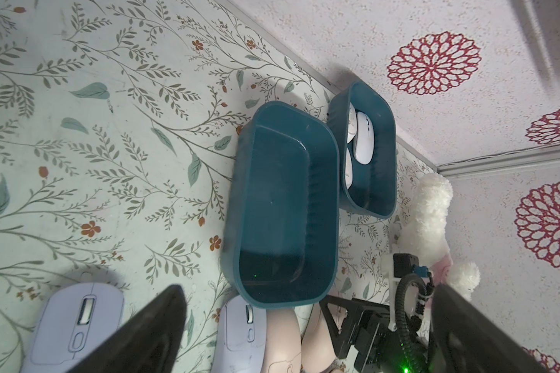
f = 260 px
Input: Depth estimate for the teal storage box seen at (x=280, y=250), please.
A) 81.0 cm
B) 18.9 cm
C) 9.1 cm
D) 39.1 cm
Output: D
Input: How far left or right of the fingertips is the teal storage box seen at (x=280, y=250)?
A) 4.8 cm to the right
B) 4.8 cm to the left
Output: B
